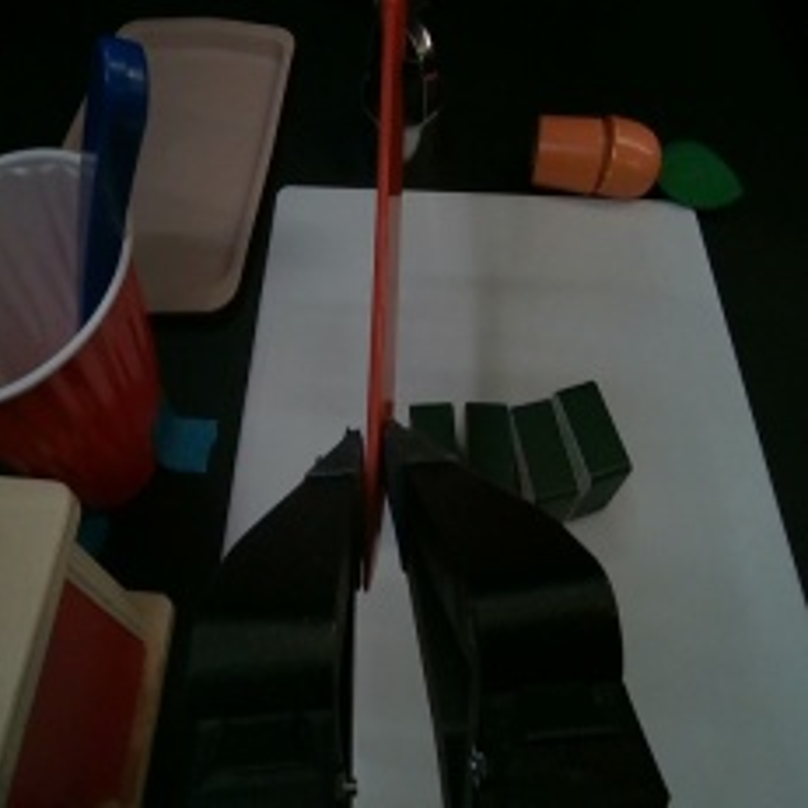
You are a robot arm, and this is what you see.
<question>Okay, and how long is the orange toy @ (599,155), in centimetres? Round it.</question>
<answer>around 7 centimetres</answer>
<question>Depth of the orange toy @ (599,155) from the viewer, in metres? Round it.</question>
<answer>around 0.33 metres</answer>
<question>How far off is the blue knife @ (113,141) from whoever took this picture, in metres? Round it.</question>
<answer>around 0.17 metres</answer>
